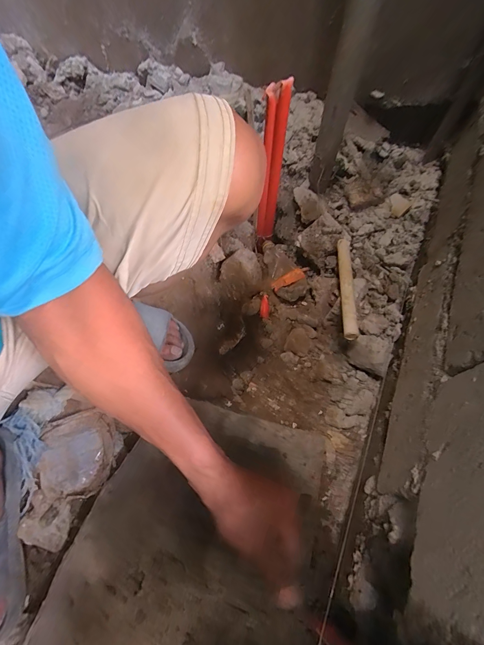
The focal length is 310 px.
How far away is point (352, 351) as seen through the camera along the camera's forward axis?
0.574 m

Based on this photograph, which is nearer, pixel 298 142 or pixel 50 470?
pixel 50 470

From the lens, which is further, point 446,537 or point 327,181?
point 327,181

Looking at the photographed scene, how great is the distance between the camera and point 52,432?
1.743ft

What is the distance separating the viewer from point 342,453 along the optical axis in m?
0.541

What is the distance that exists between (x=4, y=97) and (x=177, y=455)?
0.307 m

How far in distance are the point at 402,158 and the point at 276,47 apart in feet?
1.435

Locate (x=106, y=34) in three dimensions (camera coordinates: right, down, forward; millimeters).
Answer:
(-407, -862, 922)

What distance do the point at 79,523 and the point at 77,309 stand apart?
420 mm

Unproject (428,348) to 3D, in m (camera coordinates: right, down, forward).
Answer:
(0.260, 0.036, 0.429)

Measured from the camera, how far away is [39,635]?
40.8 centimetres

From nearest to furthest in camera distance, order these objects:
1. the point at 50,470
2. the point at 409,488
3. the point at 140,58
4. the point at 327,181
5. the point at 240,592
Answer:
the point at 409,488 < the point at 240,592 < the point at 50,470 < the point at 327,181 < the point at 140,58

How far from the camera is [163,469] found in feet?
1.669

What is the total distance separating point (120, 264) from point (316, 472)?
1.485ft

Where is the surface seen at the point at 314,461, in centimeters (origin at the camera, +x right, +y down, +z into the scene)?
(12.4, 23.8, 52.7)

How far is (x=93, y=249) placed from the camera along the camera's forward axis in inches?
10.39

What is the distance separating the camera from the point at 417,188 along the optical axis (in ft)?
2.570

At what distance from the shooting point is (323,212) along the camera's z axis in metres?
0.704

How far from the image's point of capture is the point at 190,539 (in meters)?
0.459

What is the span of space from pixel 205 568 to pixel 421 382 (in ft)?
1.319

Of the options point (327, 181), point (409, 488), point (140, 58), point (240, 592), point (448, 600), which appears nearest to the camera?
point (448, 600)

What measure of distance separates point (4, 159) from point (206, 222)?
14.6cm
